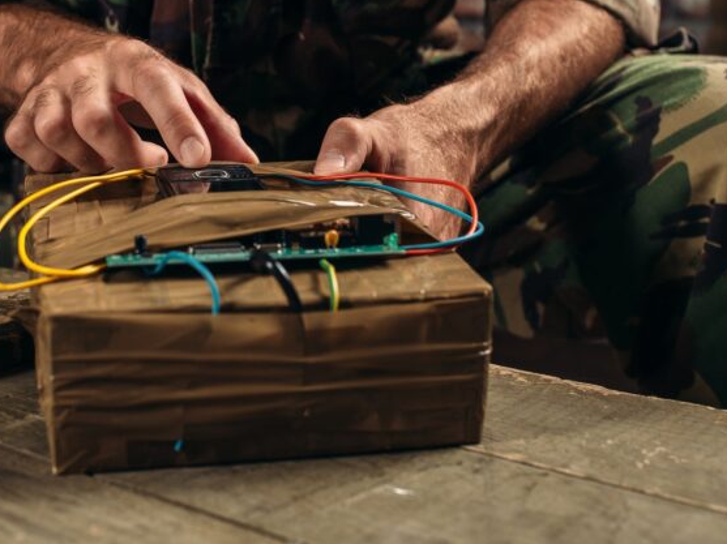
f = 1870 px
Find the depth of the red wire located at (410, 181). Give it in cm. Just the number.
101.0
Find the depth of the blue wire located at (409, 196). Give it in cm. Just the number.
95.7
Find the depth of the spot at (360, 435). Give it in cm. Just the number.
85.3
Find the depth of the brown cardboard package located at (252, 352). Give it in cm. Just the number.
82.7
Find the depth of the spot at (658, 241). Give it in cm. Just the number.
123.5
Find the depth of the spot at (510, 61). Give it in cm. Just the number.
125.7
